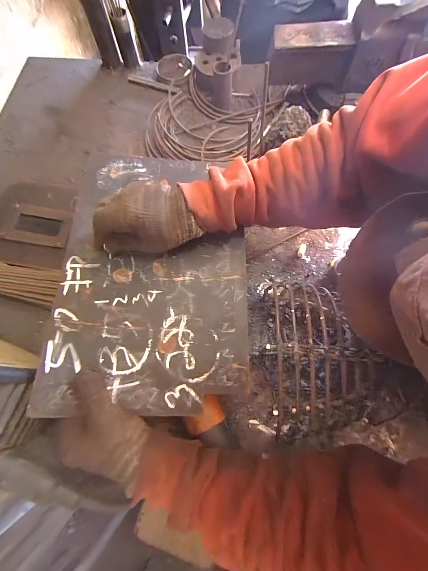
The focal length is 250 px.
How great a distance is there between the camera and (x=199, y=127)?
577mm

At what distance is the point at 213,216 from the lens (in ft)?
1.060

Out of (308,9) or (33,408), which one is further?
(308,9)

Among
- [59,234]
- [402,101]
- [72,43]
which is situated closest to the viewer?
[402,101]

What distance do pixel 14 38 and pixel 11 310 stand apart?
71.7cm

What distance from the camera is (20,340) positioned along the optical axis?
42.2 centimetres

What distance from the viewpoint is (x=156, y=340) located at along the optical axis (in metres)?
0.327

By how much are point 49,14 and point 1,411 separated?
1.059m

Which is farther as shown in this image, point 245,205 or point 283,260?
point 283,260

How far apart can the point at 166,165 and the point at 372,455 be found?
48.6 cm

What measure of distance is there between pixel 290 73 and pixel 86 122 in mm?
455

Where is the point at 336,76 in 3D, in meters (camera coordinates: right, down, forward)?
(0.248, -0.422, 0.502)

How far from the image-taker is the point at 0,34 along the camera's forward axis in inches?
23.71

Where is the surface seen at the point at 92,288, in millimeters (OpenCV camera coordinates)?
(-165, 5, 338)

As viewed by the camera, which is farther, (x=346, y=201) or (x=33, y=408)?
(x=346, y=201)

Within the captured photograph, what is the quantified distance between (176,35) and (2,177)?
3.110 feet

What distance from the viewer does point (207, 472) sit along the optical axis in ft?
0.876

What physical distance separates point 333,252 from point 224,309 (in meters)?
0.266

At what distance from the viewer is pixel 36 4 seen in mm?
688

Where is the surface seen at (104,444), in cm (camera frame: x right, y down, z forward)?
(-11.4, 16.6, 25.9)

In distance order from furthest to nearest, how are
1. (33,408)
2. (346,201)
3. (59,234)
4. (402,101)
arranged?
(59,234)
(346,201)
(33,408)
(402,101)

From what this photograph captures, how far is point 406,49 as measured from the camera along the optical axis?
0.440 m

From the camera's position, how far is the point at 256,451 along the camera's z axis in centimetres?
36.8
